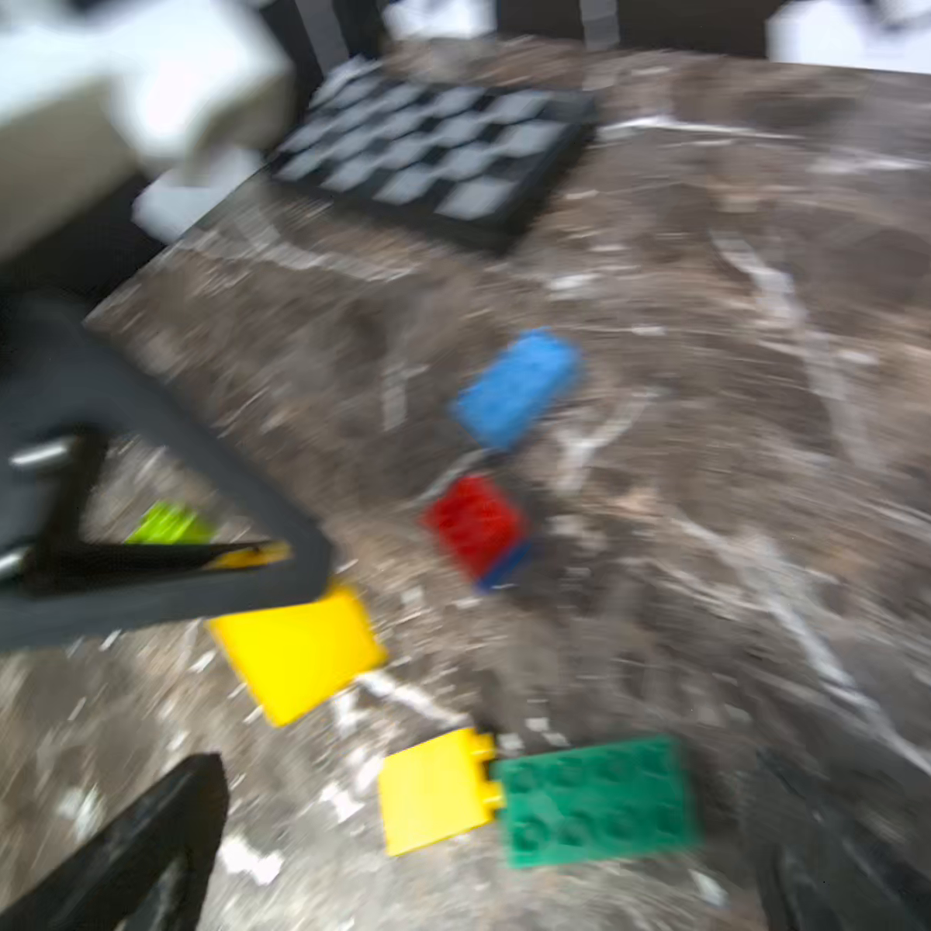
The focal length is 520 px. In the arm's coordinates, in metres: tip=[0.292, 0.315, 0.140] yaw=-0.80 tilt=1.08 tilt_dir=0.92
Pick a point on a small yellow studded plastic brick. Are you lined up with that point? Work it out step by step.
Small yellow studded plastic brick: at (438, 797)
Going straight down, the gripper lands at: (556, 817)
Error right in the image ≈ -0.045 m
Error up in the image ≈ 0.006 m
Image right, in the arm's axes = (cos(yaw), sin(yaw)) = (cos(-0.80), sin(-0.80)) = (0.697, -0.717)
Image up, in the arm's axes = (-sin(yaw), cos(yaw)) = (0.717, 0.697)
Move = error right × image right + error up × image up = -0.045 × (0.697, -0.717) + 0.006 × (0.717, 0.697) = (-0.027, 0.036) m
Goal = tip + move = (0.292, 0.315) + (-0.027, 0.036) = (0.265, 0.351) m
Distance to move = √((-0.027)² + 0.036²) = 0.045 m
Lined up (within 0.02 m)? 0.045 ≥ 0.02, so no
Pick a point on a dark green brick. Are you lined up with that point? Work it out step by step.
Dark green brick: at (599, 803)
Going straight down, the gripper lands at: (556, 817)
Error right in the image ≈ 0.015 m
Error up in the image ≈ 0.004 m
Image right, in the arm's axes = (cos(yaw), sin(yaw)) = (cos(-0.80), sin(-0.80)) = (0.697, -0.717)
Image up, in the arm's axes = (-sin(yaw), cos(yaw)) = (0.717, 0.697)
Move = error right × image right + error up × image up = 0.015 × (0.697, -0.717) + 0.004 × (0.717, 0.697) = (0.013, -0.008) m
Goal = tip + move = (0.292, 0.315) + (0.013, -0.008) = (0.305, 0.307) m
Distance to move = √(0.013² + (-0.008)²) = 0.015 m
Lined up (within 0.02 m)? 0.015 < 0.02, so yes
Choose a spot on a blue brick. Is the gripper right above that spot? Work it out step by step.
Blue brick: at (531, 373)
Going straight down, the gripper lands at: (556, 817)
Error right in the image ≈ 0.002 m
Error up in the image ≈ 0.189 m
Image right, in the arm's axes = (cos(yaw), sin(yaw)) = (cos(-0.80), sin(-0.80)) = (0.697, -0.717)
Image up, in the arm's axes = (-sin(yaw), cos(yaw)) = (0.717, 0.697)
Move = error right × image right + error up × image up = 0.002 × (0.697, -0.717) + 0.189 × (0.717, 0.697) = (0.137, 0.130) m
Goal = tip + move = (0.292, 0.315) + (0.137, 0.130) = (0.429, 0.445) m
Distance to move = √(0.137² + 0.130²) = 0.189 m
Lined up (within 0.02 m)? 0.189 ≥ 0.02, so no
